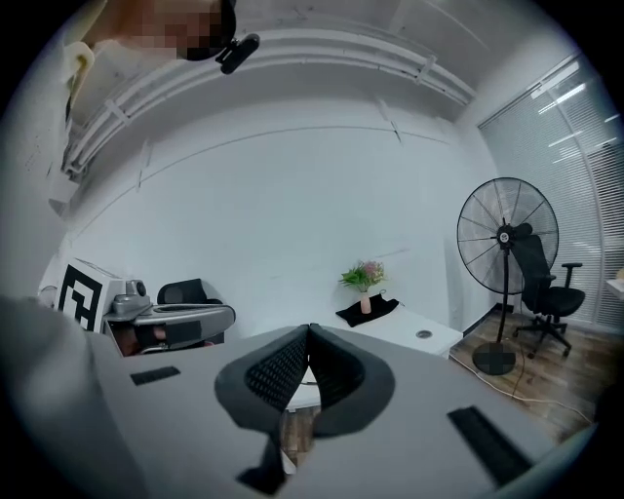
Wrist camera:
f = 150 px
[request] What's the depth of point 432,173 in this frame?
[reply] 101.3 centimeters.
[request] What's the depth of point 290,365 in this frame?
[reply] 7.4 centimeters.
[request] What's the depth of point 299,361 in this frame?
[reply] 8.4 centimeters.
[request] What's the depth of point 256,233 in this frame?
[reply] 87.8 centimeters.
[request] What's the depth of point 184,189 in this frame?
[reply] 83.9 centimeters.
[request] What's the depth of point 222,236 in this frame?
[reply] 85.8 centimeters.
